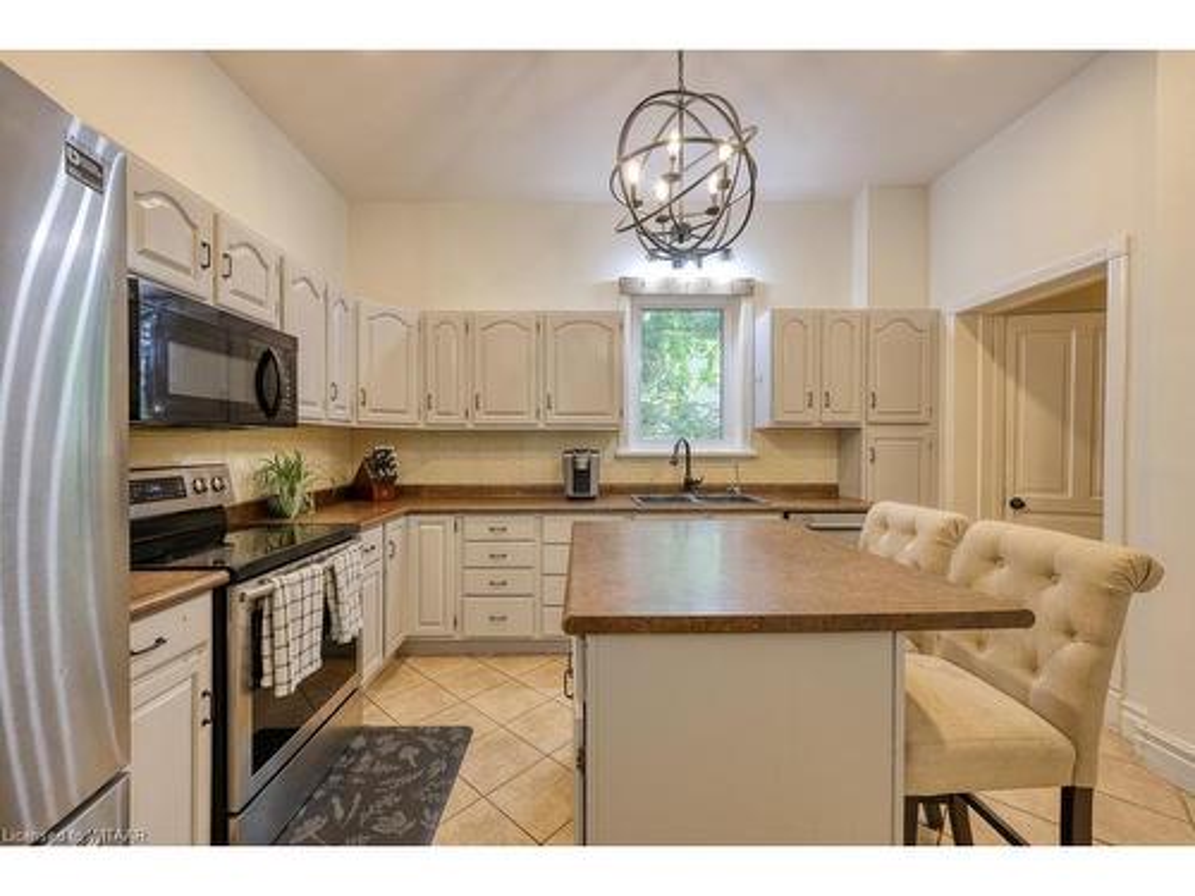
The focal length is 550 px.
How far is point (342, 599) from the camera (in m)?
1.984
